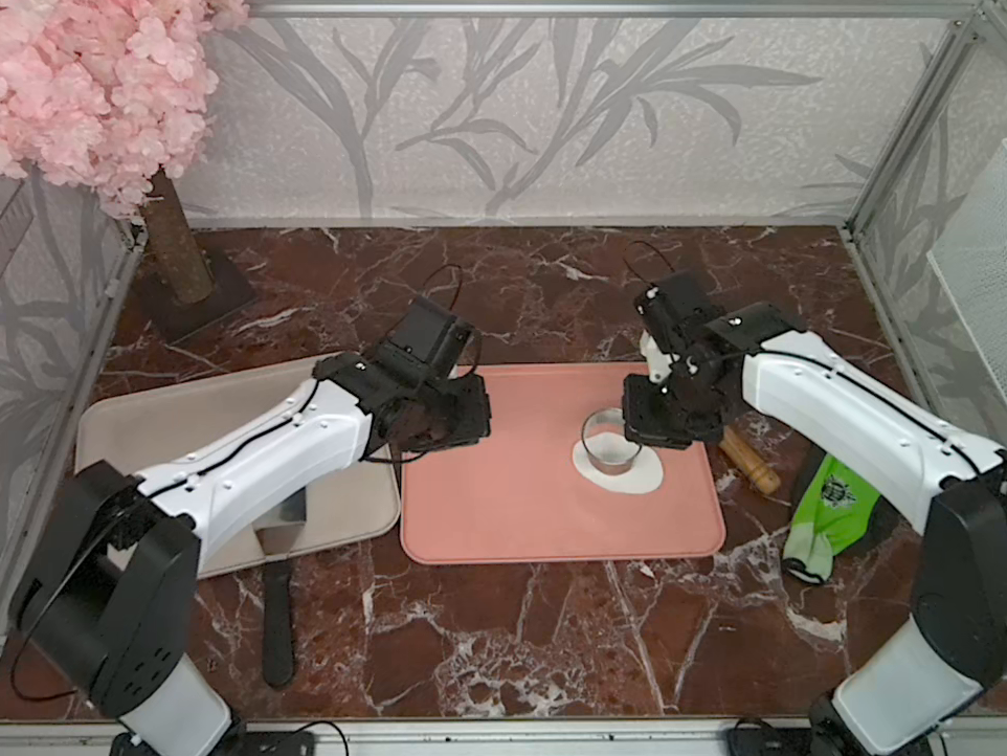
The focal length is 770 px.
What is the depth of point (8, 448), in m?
0.975
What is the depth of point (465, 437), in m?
0.771
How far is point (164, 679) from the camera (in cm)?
48.4
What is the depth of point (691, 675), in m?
0.812
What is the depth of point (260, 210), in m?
1.261
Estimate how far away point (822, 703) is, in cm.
67.2
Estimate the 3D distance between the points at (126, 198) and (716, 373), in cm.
69.1
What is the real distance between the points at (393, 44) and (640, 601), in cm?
75.7
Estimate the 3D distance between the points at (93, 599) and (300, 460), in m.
0.153
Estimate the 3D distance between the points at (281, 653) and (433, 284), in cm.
54.2
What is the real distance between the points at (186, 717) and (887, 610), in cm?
73.2
